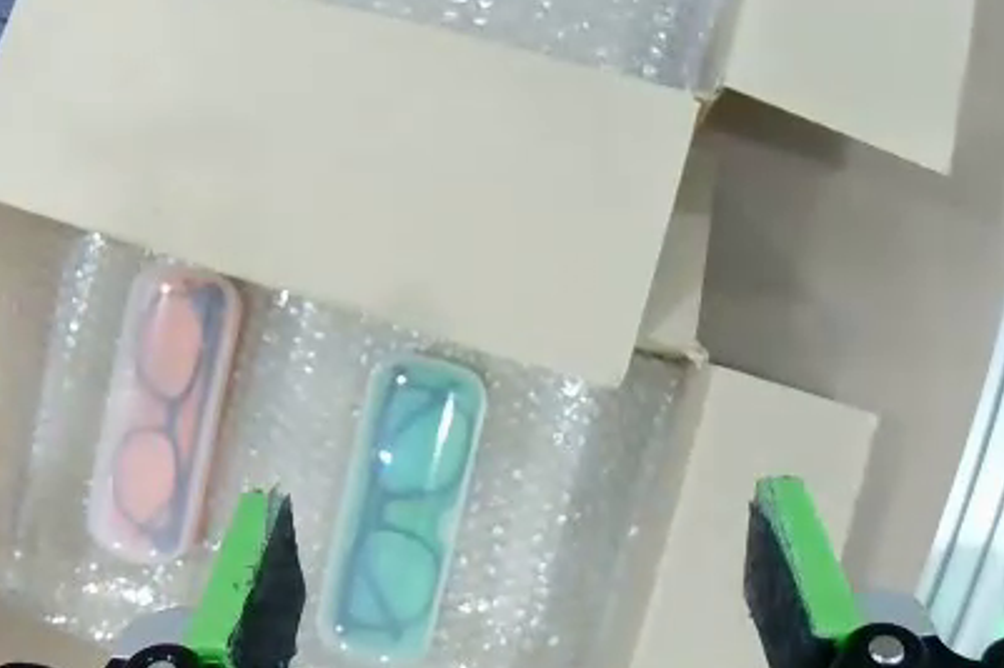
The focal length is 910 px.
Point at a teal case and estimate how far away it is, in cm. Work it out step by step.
Position in the image: (416, 451)
Opposite edges: (346, 495), (458, 521)
Span in the image = sqrt((458 - 346)^2 + (521 - 495)^2) = 115 px
Actual span: about 5.7 cm
Depth = focal length * actual span / span in the image = 910 * 5.7 / 115 = 45.1 cm
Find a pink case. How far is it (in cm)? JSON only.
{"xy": [181, 316], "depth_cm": 48.8}
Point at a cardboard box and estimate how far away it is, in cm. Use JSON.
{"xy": [321, 101], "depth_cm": 40.5}
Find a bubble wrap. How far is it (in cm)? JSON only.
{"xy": [572, 464], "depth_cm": 46.6}
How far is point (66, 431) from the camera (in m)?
0.487
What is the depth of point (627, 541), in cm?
45.1
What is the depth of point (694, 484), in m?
0.375
